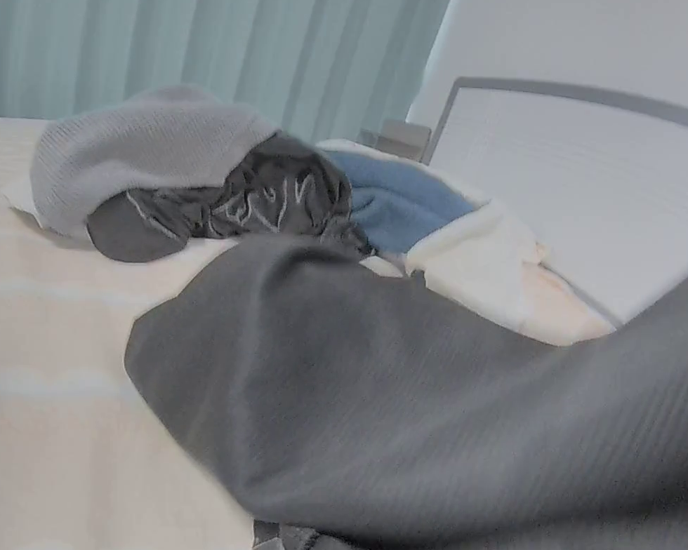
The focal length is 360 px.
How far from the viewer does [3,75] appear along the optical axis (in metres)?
0.937

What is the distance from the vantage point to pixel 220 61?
124.0cm

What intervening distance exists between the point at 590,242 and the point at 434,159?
678 millimetres

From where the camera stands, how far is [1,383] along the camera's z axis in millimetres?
102

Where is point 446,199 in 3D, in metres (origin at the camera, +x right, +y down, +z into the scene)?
(0.106, -0.079, 0.381)

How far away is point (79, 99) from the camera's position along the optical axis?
1.100 m

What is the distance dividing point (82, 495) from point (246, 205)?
279 millimetres

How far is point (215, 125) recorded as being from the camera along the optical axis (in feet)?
0.898

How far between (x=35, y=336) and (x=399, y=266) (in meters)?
0.348

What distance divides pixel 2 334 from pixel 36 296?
0.126 feet

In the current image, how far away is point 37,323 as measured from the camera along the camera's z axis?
140 mm

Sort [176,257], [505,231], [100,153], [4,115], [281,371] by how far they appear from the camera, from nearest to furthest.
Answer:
[281,371], [100,153], [176,257], [505,231], [4,115]

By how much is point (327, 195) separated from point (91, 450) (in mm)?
324

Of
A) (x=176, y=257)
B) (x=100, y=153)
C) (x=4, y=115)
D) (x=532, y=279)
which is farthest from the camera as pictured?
(x=4, y=115)

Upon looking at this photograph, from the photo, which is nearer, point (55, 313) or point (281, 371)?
point (281, 371)

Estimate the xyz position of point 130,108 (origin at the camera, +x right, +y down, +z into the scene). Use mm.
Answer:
(-146, -127, 232)

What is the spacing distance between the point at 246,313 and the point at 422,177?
0.332 m

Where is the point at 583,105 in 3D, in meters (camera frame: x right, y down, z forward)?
(0.561, -0.416, 0.775)

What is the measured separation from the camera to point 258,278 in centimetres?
12.4

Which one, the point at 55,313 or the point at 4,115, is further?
the point at 4,115

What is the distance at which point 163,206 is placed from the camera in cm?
25.0

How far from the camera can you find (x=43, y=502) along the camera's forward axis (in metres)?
0.073

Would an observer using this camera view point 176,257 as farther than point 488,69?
No
